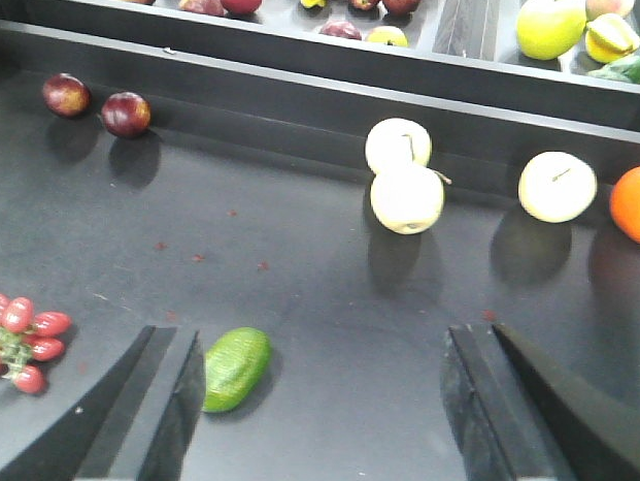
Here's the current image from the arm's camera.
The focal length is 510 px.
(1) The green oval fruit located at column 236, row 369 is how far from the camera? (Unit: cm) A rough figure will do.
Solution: 44 centimeters
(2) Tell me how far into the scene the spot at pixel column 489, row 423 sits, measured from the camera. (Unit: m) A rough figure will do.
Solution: 0.09 meters
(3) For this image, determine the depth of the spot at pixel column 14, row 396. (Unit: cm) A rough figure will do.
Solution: 47 centimeters
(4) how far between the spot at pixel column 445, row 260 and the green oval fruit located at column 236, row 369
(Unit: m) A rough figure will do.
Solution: 0.28 meters
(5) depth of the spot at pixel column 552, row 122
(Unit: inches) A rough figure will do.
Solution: 26 inches
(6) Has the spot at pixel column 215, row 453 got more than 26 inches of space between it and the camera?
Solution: No
